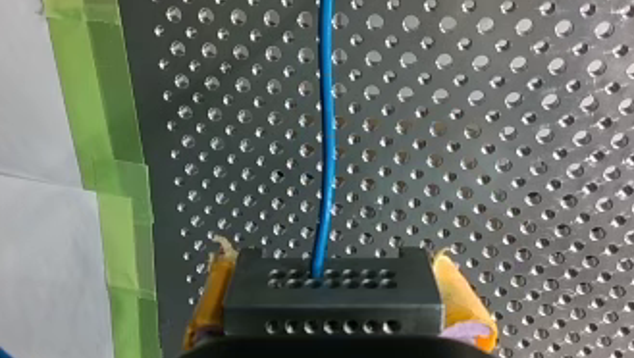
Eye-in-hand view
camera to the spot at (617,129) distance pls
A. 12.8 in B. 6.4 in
A.
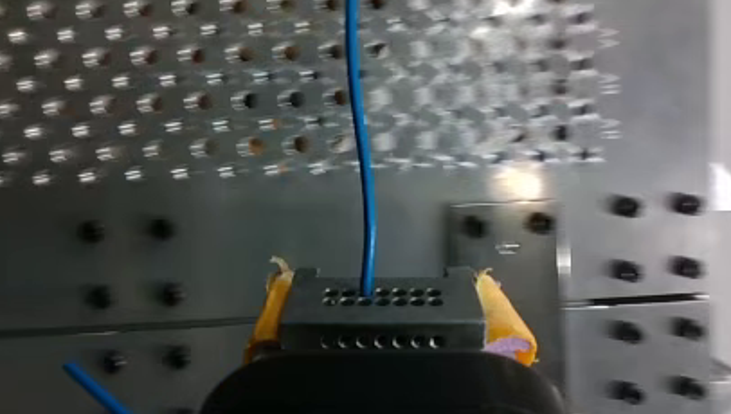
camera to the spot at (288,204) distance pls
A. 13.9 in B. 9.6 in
B.
